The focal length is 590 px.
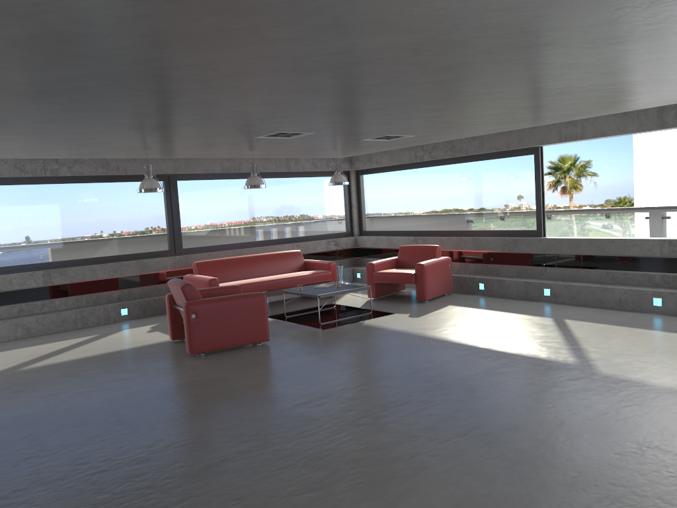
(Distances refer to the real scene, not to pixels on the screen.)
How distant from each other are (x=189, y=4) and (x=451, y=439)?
3265 mm

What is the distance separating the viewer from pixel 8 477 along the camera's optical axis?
4035 millimetres

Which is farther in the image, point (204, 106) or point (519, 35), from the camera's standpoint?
point (204, 106)

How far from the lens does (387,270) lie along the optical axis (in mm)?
10328

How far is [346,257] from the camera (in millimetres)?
13186

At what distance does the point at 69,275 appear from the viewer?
9.60 m

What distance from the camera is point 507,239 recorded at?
398 inches

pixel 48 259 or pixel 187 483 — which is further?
pixel 48 259

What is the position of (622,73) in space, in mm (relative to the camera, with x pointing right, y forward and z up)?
(2310, 4770, 1471)

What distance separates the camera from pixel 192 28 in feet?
9.59

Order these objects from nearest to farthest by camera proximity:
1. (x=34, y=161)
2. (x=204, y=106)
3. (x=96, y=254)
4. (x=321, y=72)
(x=321, y=72)
(x=204, y=106)
(x=34, y=161)
(x=96, y=254)

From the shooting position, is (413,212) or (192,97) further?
(413,212)

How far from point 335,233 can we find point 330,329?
5.22m

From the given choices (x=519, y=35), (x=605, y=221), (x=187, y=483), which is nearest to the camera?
(x=519, y=35)

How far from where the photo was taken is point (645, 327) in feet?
23.5

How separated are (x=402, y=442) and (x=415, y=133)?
5.11m

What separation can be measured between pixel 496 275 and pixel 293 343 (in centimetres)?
449

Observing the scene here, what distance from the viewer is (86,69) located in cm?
358

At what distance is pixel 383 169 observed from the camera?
12.6 meters

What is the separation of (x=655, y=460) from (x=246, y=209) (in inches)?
362

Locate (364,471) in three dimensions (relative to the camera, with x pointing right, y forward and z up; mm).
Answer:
(169, 3788, -1403)

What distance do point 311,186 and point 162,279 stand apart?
388cm

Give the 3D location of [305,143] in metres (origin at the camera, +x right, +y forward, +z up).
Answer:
(-0.49, 8.56, 1.62)
